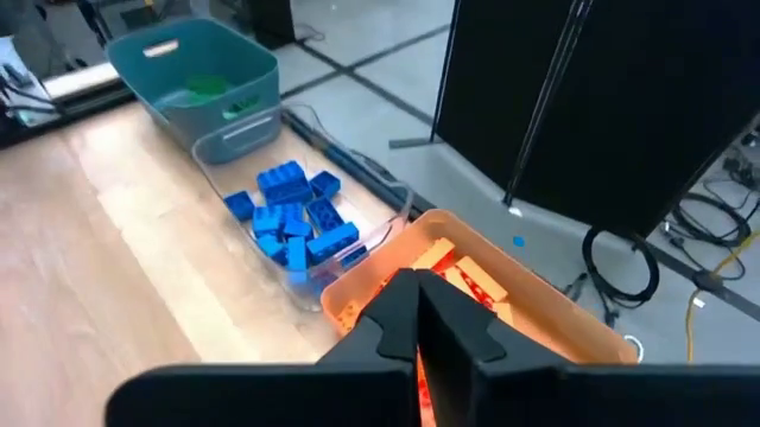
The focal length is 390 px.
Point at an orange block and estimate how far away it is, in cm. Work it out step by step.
Position in the image: (470, 268)
Edges: (461, 259), (503, 299)
Apparent span = √((503 − 461)² + (299 − 259)²) = 58 px
Actual span ≈ 6.4 cm
Depth = focal length × actual span ÷ apparent span = 390 × 6.4 ÷ 58 = 43.0 cm
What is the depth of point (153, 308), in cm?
44.0
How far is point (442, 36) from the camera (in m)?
2.749
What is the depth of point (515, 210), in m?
1.679
